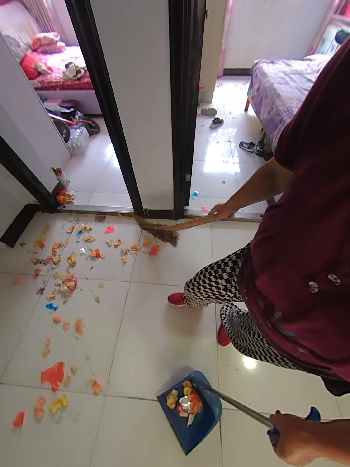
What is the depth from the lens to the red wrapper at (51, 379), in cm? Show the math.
Edge pixels: (55, 364), (55, 392)
Physical size parallel to the image plane ~ 16.2 cm
Apparent size = 392 - 364 = 28 px
Focal length ~ 170 px
Depth = focal length * physical size / apparent size = 170 * 16.2 / 28 = 98.4 cm
